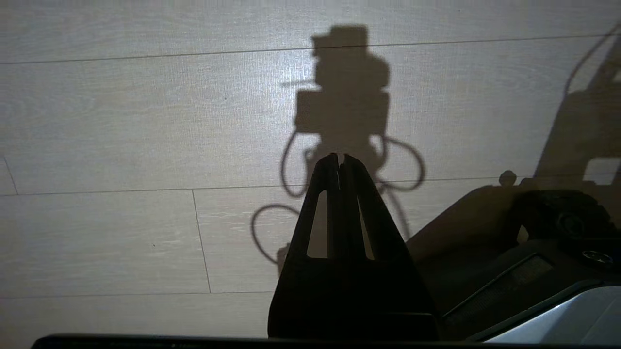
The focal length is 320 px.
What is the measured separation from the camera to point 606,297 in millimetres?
257

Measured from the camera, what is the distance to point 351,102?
1.483ft

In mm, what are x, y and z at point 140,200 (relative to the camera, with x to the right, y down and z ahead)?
(-273, 38, 508)

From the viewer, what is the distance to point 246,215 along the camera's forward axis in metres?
0.511

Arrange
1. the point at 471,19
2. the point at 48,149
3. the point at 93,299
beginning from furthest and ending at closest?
the point at 93,299, the point at 48,149, the point at 471,19

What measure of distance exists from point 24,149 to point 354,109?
0.512 meters

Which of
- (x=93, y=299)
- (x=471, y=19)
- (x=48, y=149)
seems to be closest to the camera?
(x=471, y=19)

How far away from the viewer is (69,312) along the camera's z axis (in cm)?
58.6

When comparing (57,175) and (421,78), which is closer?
(421,78)

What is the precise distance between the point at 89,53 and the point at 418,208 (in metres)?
0.534

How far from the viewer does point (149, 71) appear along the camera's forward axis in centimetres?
44.4

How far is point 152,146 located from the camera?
479 mm

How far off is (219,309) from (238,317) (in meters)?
0.039

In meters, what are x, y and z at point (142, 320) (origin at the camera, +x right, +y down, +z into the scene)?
(-0.314, 0.268, 0.586)

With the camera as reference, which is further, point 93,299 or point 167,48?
point 93,299

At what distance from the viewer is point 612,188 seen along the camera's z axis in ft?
1.590

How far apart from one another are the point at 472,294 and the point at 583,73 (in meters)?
0.355

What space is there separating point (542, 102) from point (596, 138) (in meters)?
0.105

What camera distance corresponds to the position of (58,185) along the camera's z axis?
0.505 m

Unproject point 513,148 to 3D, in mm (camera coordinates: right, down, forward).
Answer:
(304, -44, 469)

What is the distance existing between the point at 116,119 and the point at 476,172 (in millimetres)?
550

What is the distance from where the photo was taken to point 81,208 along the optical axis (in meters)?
0.517
